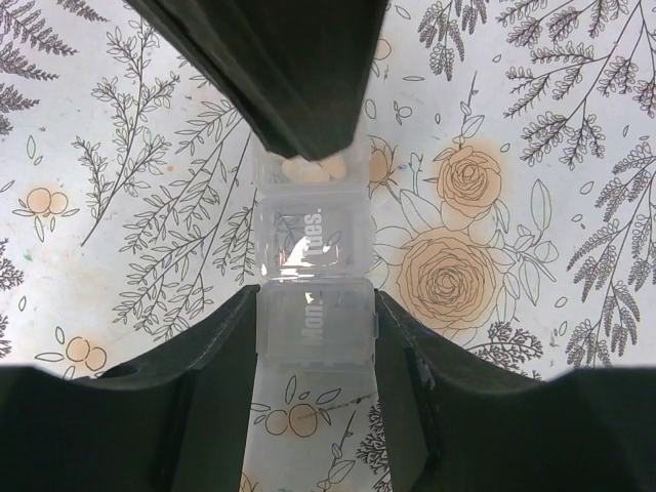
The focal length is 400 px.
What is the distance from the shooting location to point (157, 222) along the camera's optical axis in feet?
0.517

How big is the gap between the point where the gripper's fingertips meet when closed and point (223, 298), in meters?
0.037

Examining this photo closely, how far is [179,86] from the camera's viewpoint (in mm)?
161

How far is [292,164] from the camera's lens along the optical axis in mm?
158

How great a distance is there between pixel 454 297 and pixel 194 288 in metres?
0.102

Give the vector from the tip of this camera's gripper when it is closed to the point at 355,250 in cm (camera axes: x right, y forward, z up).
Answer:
(1.5, 0.7, 1.8)

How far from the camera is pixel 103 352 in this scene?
0.154 m

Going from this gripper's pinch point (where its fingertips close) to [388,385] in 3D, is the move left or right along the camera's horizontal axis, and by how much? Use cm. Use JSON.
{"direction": "right", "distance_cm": 2.0}

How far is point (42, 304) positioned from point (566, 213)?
0.210 m

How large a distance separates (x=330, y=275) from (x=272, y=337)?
3.3 centimetres

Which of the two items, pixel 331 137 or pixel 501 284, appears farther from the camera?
pixel 501 284

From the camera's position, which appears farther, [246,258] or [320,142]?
[246,258]

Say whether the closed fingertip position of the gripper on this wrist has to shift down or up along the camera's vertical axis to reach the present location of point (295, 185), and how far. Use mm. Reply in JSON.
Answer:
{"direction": "up", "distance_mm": 43}

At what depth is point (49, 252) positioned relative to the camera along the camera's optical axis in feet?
0.513

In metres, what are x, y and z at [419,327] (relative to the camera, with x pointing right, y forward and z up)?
(0.026, 0.103, -0.020)

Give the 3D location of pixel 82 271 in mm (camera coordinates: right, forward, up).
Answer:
(-93, 156, -8)

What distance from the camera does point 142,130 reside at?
0.524 ft

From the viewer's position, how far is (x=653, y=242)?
0.524 ft

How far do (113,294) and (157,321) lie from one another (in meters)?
0.020

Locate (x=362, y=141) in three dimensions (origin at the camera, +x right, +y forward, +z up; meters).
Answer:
(0.017, 0.159, 0.043)

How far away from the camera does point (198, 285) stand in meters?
0.156

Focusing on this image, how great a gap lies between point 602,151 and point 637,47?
4.7 centimetres

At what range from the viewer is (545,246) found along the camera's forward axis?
0.159m

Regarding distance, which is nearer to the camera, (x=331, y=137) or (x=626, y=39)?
(x=331, y=137)
